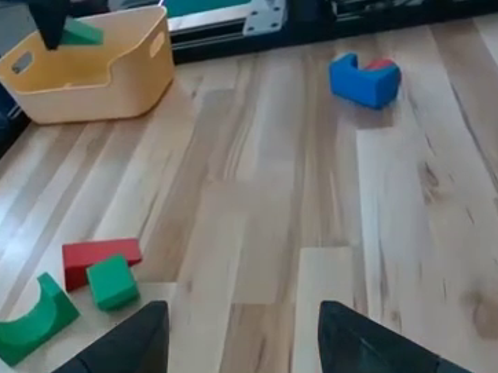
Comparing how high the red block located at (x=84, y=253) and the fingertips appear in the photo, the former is higher.
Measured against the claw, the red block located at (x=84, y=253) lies left.
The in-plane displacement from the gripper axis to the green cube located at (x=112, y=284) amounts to 7.8 centimetres to the left and 7.7 centimetres down.
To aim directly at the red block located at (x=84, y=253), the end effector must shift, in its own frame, down.
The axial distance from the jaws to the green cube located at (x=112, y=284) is 18.9 centimetres.
